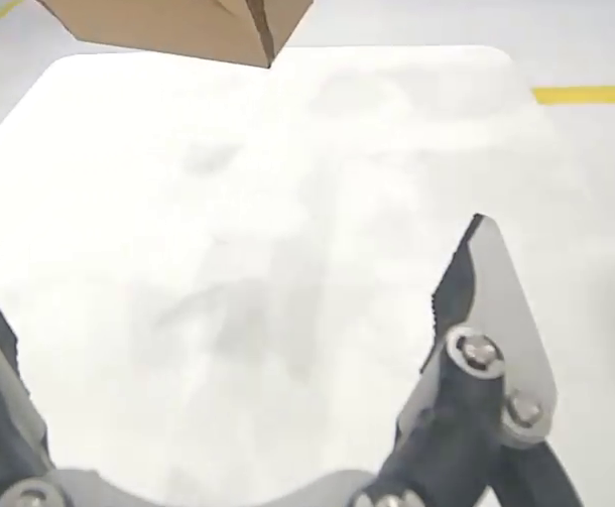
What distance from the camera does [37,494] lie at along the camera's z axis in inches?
2.33

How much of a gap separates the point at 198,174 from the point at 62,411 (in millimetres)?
238

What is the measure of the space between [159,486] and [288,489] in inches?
2.77

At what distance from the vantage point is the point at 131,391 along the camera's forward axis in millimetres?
303

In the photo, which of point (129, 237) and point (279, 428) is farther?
point (129, 237)

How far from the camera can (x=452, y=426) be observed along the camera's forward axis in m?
0.077

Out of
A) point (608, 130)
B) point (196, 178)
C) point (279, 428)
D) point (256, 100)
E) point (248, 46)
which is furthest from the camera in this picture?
point (608, 130)

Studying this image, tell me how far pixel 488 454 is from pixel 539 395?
0.064ft

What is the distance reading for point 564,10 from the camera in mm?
1952

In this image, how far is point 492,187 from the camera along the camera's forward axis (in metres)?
0.439

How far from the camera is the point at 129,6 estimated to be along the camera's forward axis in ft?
0.482

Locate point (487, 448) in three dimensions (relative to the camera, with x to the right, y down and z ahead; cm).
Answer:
(2.5, 2.7, 7.6)

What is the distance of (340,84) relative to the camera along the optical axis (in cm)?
55.2

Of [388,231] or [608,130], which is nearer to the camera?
[388,231]

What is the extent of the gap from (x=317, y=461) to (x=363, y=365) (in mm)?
67

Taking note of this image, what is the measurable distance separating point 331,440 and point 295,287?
109 mm

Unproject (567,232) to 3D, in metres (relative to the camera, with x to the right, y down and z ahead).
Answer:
(0.199, -0.018, 0.407)

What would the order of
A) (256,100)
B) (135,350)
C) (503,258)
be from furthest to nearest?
(256,100)
(135,350)
(503,258)

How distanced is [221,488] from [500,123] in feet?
1.379

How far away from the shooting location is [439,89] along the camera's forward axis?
543 mm

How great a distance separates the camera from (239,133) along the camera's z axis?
489mm

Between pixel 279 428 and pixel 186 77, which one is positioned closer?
pixel 279 428

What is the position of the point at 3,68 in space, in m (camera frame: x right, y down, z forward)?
(-1.371, -0.836, 1.910)
